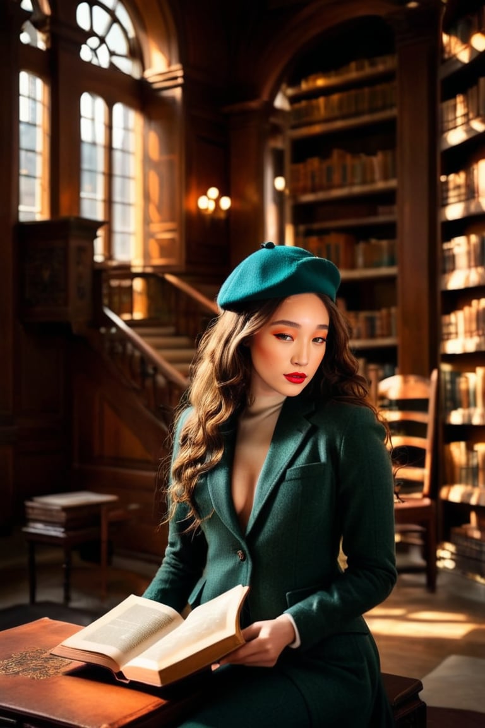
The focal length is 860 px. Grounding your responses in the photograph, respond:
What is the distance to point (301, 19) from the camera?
910cm

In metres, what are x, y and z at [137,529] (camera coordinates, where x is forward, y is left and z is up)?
(6.34, 0.77, -1.22)

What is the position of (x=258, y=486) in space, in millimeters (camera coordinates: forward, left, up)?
(1687, -31, -240)

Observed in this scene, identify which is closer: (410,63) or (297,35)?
(410,63)

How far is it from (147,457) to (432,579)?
2.37 meters

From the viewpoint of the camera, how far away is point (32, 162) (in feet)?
26.8

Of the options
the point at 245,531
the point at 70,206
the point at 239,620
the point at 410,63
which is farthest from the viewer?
the point at 70,206

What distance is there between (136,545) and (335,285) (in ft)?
16.0

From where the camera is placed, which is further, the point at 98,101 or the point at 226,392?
the point at 98,101

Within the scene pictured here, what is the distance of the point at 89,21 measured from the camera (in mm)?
8711

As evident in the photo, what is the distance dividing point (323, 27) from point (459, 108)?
3.43 m

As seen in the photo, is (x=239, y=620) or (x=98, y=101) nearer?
(x=239, y=620)

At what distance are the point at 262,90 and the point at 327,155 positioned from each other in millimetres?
1338

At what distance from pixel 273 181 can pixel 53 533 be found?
622cm

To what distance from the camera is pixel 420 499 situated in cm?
538

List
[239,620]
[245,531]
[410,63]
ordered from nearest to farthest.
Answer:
1. [239,620]
2. [245,531]
3. [410,63]

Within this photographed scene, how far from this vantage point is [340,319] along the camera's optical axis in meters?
1.80

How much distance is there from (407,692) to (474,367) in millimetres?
4384

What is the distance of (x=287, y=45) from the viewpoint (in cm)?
930

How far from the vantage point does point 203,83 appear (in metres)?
9.49

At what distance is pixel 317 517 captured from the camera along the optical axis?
1.65m

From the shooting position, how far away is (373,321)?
7789 mm

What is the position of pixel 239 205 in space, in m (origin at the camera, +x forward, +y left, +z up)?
(9.91, 0.03, 1.82)
